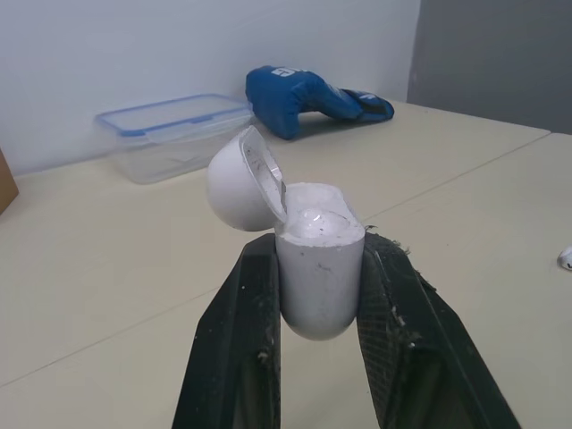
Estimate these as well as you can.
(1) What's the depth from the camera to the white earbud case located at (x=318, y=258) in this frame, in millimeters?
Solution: The camera is 74 mm from the white earbud case located at (x=318, y=258).
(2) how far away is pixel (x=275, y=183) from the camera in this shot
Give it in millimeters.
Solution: Close to 88 mm.
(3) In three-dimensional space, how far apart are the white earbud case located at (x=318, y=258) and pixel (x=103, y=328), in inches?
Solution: Straight line: 9.2 in.
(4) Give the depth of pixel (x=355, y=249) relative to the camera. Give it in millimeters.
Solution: It's roughly 76 mm from the lens.
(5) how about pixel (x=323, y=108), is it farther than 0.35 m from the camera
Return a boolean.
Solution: true
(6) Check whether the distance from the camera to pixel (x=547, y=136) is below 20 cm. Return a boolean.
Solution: false
